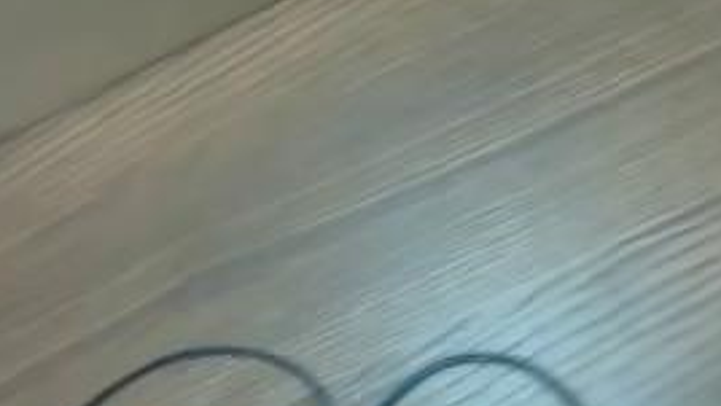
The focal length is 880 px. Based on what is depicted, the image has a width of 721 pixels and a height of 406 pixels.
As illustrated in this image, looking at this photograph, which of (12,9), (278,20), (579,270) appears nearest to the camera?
(579,270)

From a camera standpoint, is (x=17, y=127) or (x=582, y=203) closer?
(x=582, y=203)

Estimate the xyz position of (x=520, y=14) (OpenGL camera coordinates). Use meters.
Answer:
(0.104, 0.121, -0.557)

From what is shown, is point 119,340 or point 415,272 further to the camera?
point 119,340

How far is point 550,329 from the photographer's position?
49.1cm

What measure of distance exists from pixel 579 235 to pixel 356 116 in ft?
0.531

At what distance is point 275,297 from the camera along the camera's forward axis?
0.541 metres

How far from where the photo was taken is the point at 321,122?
0.570m

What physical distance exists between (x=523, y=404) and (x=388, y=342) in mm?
87

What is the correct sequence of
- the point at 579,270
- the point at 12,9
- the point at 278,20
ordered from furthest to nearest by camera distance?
the point at 278,20 → the point at 12,9 → the point at 579,270

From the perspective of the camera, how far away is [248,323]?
0.540m

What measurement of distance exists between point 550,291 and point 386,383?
109mm

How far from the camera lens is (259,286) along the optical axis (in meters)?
0.546

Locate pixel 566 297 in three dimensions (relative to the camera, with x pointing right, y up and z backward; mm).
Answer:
(120, -54, -495)

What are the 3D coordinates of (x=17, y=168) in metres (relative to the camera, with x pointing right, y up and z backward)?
(-0.232, 0.023, -0.618)

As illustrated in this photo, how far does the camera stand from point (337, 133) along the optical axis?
1.852ft

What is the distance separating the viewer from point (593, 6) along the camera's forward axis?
1.793 feet

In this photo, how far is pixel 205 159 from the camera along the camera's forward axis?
22.96 inches

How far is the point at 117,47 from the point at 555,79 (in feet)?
0.936

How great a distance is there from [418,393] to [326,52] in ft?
0.763

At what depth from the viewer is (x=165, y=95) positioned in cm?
60.6

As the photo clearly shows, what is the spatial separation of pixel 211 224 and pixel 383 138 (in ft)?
0.403
